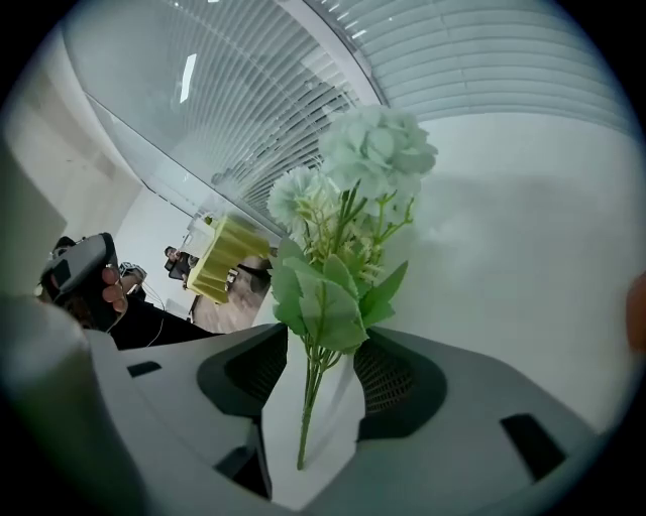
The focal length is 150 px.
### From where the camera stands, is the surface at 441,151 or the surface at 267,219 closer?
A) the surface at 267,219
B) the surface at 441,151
B)

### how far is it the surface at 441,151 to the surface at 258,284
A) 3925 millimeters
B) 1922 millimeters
B)

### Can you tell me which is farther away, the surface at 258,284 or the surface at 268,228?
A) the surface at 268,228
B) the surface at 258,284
B)

